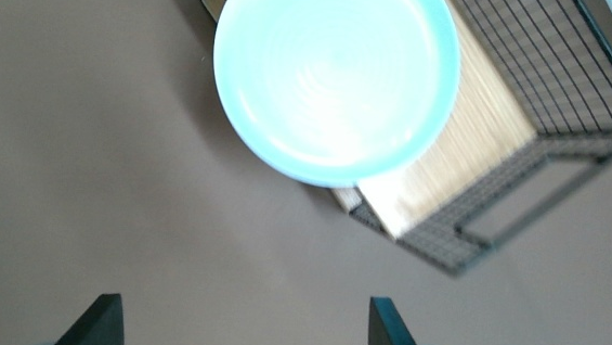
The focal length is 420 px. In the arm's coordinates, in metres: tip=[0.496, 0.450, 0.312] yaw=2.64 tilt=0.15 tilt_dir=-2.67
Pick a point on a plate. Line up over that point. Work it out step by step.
Plate: at (336, 61)
Where the gripper would land: (242, 209)
Gap right in the picture ~ 0.067 m
Gap up in the picture ~ 0.128 m
Picture right, in the arm's axes = (cos(yaw), sin(yaw)) = (cos(2.64), sin(2.64)) = (-0.877, 0.481)
Picture up, in the arm's axes = (-sin(yaw), cos(yaw)) = (-0.481, -0.877)
Move = gap right * picture right + gap up * picture up = 0.067 * (-0.877, 0.481) + 0.128 * (-0.481, -0.877) = (-0.120, -0.080) m
Goal = tip + move = (0.496, 0.450) + (-0.120, -0.080) = (0.376, 0.370) m
Length of the move = sqrt((-0.120)**2 + (-0.080)**2) = 0.144 m
Lined up before the move (within 0.02 m)? 0.144 >= 0.02, so no
